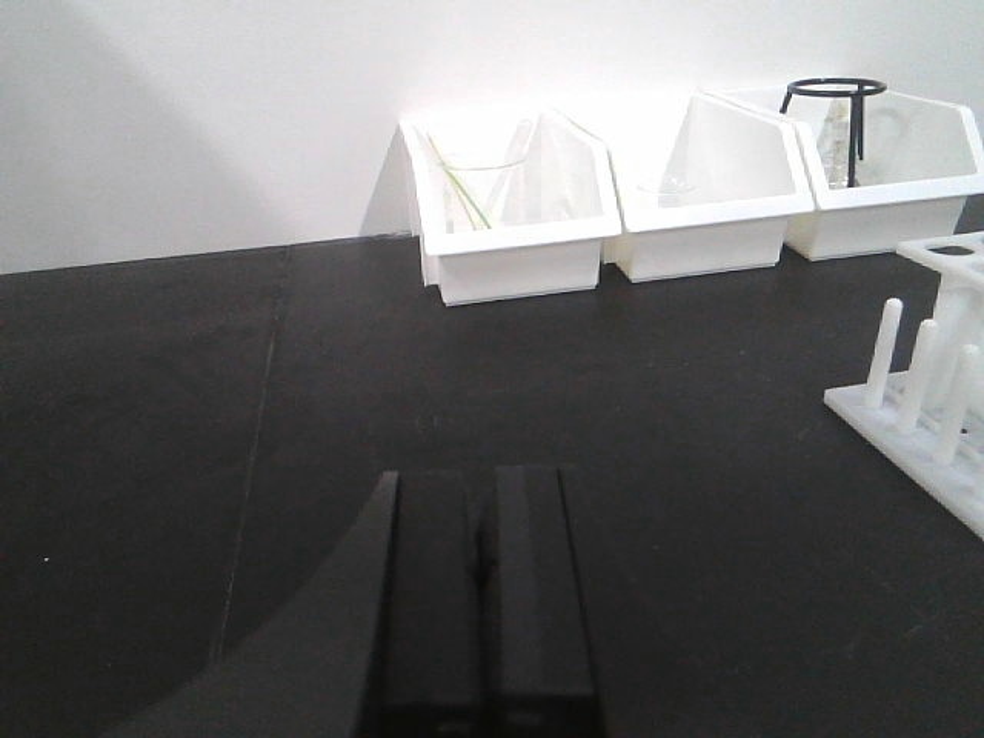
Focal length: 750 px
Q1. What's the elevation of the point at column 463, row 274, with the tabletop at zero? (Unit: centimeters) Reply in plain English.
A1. Its height is 2.9 centimetres.

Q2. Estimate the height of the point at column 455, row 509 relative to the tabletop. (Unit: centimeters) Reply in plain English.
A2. Its height is 18.9 centimetres.

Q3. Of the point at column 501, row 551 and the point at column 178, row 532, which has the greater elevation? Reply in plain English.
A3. The point at column 501, row 551 is higher.

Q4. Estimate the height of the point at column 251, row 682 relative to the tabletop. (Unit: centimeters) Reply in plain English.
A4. Its height is 19.9 centimetres.

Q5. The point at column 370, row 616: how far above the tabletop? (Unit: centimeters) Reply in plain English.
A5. Its height is 19.4 centimetres.

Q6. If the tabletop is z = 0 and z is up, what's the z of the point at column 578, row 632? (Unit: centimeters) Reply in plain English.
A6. It's 19.2 centimetres up.

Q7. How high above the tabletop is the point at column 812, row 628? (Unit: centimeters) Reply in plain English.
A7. Its height is 0.0 centimetres.

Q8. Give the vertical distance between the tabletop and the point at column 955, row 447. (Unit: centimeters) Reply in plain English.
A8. Its height is 1.9 centimetres.

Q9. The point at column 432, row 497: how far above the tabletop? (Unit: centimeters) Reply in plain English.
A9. Its height is 18.8 centimetres.

